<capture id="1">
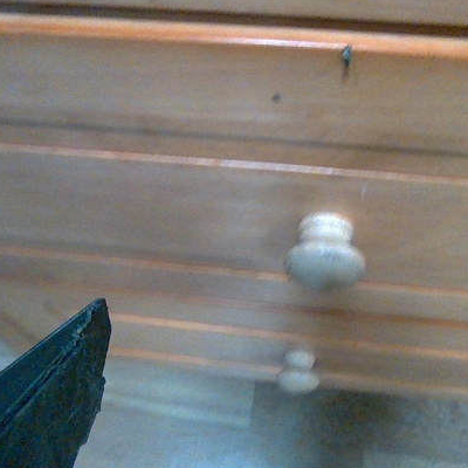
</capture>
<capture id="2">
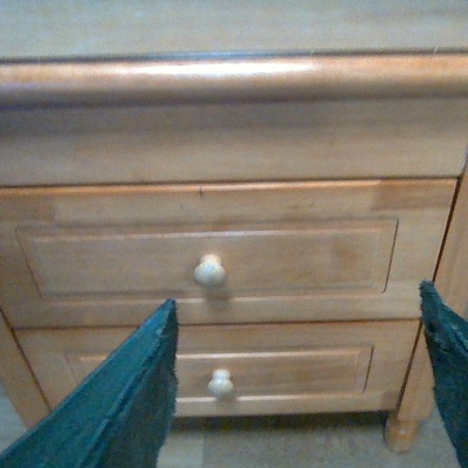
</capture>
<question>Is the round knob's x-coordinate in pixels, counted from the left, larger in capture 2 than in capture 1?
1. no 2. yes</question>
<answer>1</answer>
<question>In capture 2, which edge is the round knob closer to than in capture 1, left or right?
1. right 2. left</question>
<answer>2</answer>
